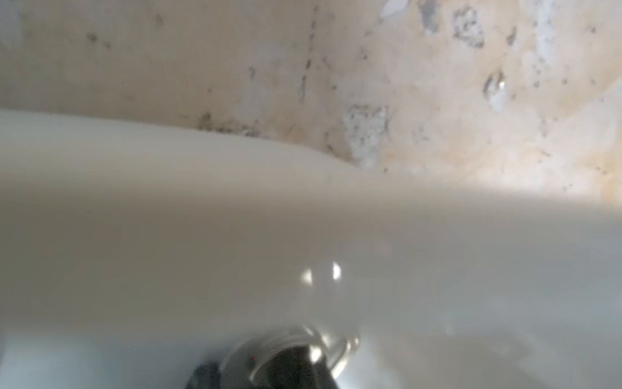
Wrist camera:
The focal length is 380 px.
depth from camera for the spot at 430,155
It's about 9.8 centimetres away.

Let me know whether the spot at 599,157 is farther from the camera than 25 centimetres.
No.

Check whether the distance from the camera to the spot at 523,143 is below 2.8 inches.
No.

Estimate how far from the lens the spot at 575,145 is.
The depth is 11.4 centimetres.

